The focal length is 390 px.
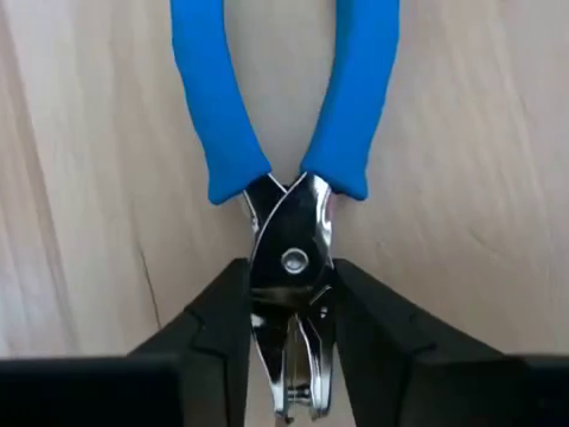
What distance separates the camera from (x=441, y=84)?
96 mm

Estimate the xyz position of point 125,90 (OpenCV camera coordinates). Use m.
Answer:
(-0.042, -0.032, 0.098)

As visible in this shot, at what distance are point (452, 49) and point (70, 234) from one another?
10.8 cm

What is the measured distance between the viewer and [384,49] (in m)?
0.087

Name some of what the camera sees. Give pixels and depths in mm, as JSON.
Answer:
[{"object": "blue handles", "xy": [224, 107], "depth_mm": 85}]

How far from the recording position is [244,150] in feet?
0.281

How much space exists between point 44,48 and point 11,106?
18 mm

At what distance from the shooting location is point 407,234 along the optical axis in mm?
97

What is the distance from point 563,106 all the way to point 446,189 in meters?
0.033

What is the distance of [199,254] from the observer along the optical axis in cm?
9.9

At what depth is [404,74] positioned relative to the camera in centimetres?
9.7

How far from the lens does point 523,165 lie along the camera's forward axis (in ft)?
0.315

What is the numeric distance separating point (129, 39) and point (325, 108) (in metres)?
0.055

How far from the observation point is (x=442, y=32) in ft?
0.313

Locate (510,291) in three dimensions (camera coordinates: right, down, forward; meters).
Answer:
(0.054, 0.019, 0.097)
